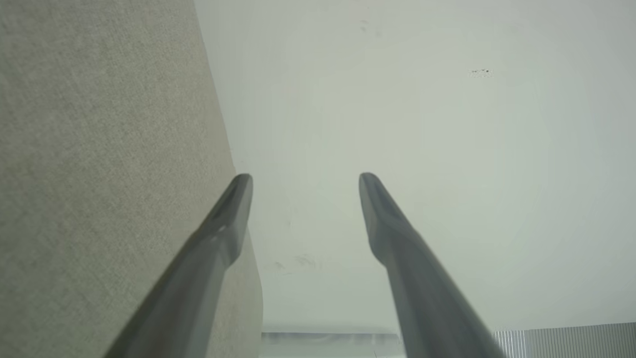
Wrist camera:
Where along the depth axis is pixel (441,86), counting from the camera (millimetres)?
Roughly 593 mm

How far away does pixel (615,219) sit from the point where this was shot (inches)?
Roughly 34.6 in

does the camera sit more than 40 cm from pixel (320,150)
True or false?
True

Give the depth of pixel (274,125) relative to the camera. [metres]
Roughly 0.631 m

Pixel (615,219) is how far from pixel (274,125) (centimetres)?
Roughly 115.8 cm

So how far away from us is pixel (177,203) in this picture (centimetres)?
Roughly 26.0 cm

